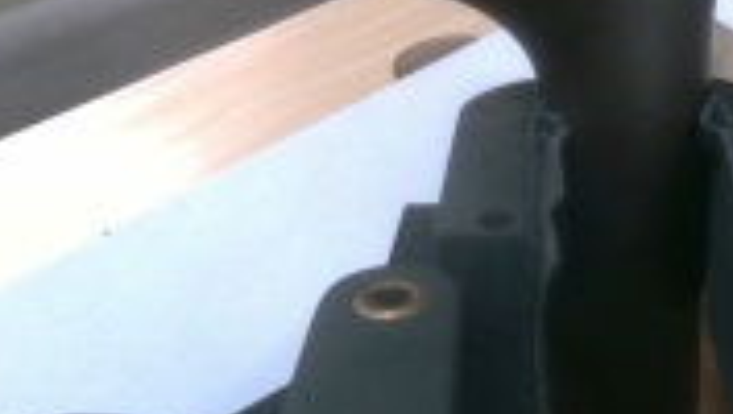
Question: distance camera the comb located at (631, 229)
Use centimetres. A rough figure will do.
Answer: It's roughly 8 centimetres from the lens.

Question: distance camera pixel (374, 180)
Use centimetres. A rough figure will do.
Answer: It's roughly 26 centimetres from the lens.

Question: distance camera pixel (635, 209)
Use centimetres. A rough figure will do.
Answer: It's roughly 8 centimetres from the lens.

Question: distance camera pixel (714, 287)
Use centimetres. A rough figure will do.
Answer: It's roughly 8 centimetres from the lens.

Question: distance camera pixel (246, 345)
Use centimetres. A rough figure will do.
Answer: It's roughly 22 centimetres from the lens.

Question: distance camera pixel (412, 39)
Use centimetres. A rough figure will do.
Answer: It's roughly 37 centimetres from the lens.

